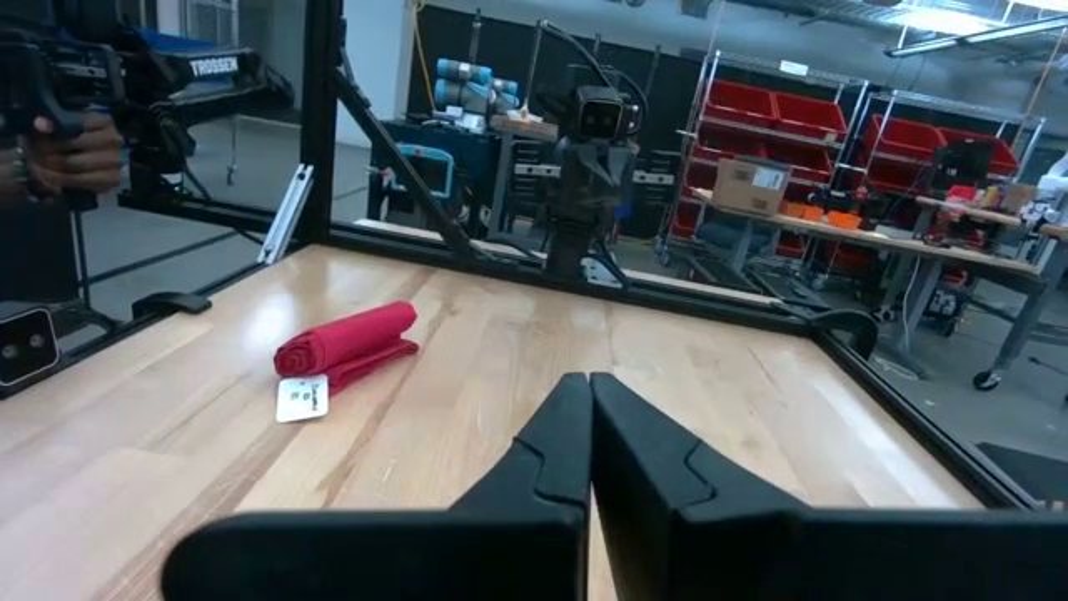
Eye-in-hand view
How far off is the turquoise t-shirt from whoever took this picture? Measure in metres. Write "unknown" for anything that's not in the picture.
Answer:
unknown
Does this frame include the tag? Return a boolean.
Answer:
true
